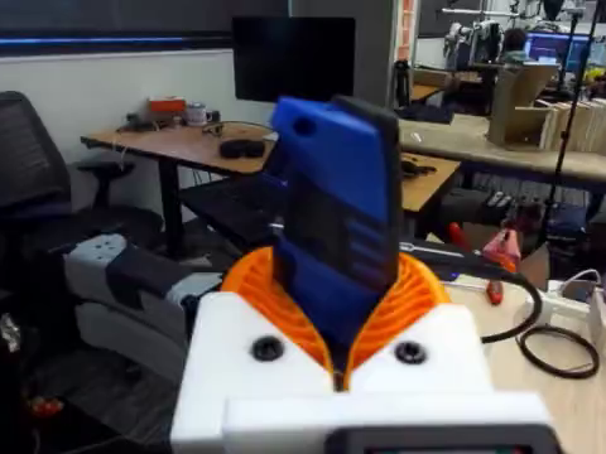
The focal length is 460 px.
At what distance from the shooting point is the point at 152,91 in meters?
2.321

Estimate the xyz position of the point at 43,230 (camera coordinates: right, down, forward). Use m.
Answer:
(-0.862, 0.010, 1.591)

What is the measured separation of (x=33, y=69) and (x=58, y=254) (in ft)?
5.623

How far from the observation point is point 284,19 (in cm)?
175.1

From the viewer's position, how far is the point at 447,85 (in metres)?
3.814

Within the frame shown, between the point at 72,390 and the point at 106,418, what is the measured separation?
207 mm

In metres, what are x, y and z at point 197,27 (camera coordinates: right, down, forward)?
(-0.556, -1.063, 2.469)

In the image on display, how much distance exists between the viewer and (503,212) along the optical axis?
2460mm

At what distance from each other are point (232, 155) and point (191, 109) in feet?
1.863

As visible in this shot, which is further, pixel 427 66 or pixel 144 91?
pixel 427 66

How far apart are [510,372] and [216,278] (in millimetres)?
421

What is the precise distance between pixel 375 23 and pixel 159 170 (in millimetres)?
1609

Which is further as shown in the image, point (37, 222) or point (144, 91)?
point (144, 91)

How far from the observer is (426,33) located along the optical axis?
4.041 metres

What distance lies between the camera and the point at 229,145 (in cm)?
183.7

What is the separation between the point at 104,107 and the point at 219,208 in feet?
4.643

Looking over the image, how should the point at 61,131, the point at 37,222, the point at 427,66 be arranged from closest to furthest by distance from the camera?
the point at 37,222 < the point at 61,131 < the point at 427,66

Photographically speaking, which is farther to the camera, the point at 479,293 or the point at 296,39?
the point at 296,39

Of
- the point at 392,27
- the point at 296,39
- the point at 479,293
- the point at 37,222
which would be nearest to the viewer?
the point at 479,293

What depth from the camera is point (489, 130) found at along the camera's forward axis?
7.250 ft

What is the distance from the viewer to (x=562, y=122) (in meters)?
1.978

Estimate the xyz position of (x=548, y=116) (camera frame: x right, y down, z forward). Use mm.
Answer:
(1090, -491, 1987)

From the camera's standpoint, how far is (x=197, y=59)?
8.239 ft
